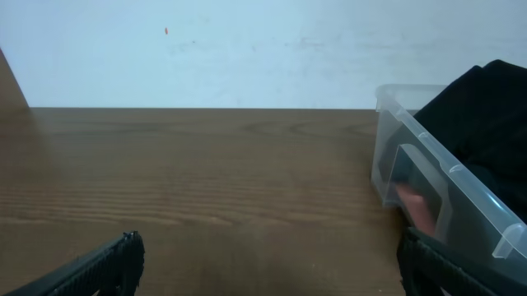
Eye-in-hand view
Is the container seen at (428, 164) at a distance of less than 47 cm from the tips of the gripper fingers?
Yes.
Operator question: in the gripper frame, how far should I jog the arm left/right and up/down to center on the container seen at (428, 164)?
14.2 cm to the right, 4.2 cm down.
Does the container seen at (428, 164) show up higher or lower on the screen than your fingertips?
Higher.
